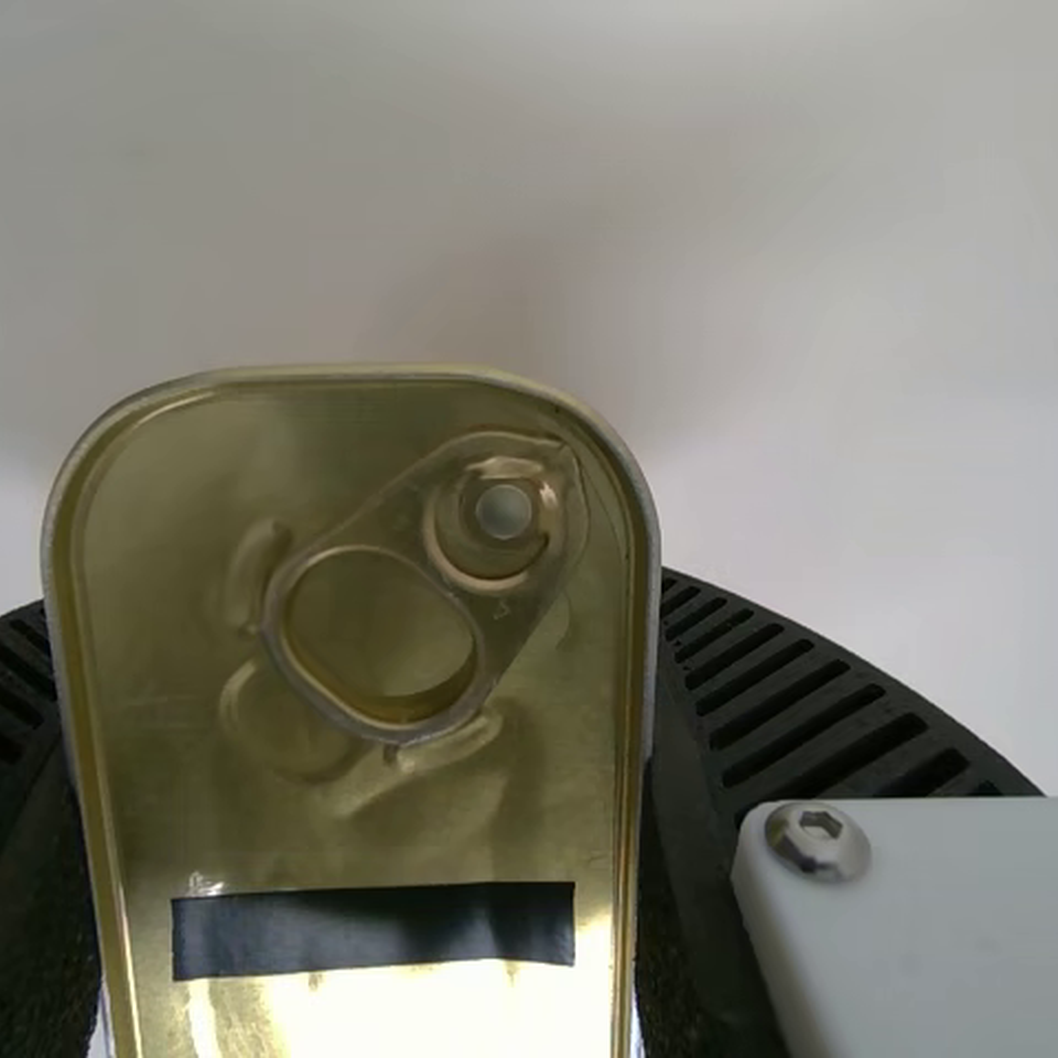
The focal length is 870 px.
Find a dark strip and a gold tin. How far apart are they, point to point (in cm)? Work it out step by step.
Dark strip: at (241, 935), depth ≈ 8.2 cm
Gold tin: at (353, 594), depth ≈ 7.8 cm
Difference in the image plane ≈ 3.5 cm
Depth difference = 8.2 - 7.8 = 0.4 cm
Total distance = √(difference in the image plane² + depth difference²) = √(3.5² + 0.4²) = 3.5 cm
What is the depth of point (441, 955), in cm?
8.3
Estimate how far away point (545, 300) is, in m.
0.159
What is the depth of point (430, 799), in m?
0.081
